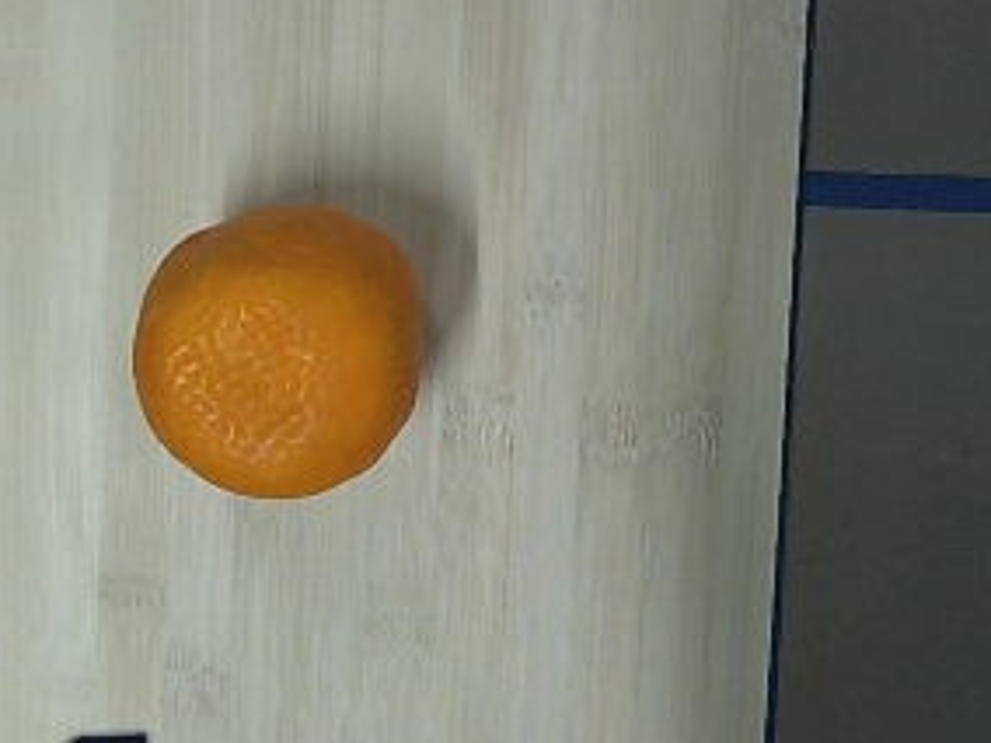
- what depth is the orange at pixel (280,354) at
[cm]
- about 38.0 centimetres
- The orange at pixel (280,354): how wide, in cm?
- about 6.9 centimetres
